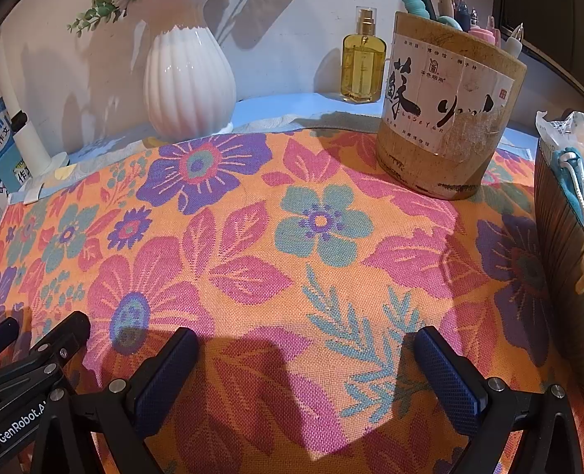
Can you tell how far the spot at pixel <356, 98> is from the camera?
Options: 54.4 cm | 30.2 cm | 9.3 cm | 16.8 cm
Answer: 30.2 cm
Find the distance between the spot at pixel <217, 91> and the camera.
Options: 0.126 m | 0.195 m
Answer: 0.195 m
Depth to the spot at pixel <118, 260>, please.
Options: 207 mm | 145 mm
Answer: 145 mm
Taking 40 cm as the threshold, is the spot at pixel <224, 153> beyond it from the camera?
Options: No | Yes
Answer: No
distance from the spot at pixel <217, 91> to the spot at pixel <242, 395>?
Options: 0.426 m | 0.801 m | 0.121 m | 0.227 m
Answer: 0.227 m
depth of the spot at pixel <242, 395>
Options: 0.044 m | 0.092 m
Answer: 0.092 m
